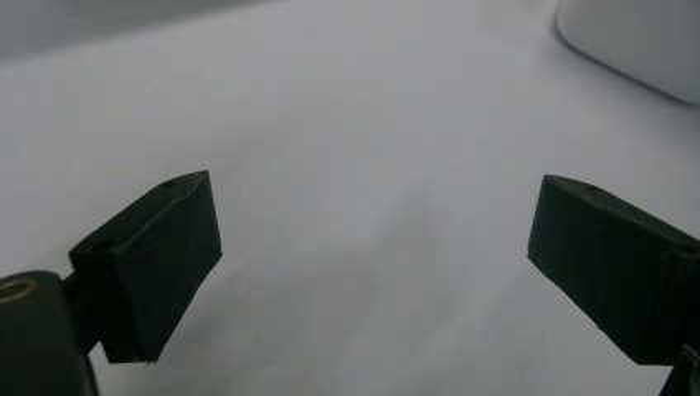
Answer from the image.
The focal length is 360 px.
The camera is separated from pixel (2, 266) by 111 mm.
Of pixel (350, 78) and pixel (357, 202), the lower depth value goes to pixel (357, 202).
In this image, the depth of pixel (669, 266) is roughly 63 mm.
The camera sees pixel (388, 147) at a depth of 167 mm.
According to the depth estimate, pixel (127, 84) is 155 mm from the camera.
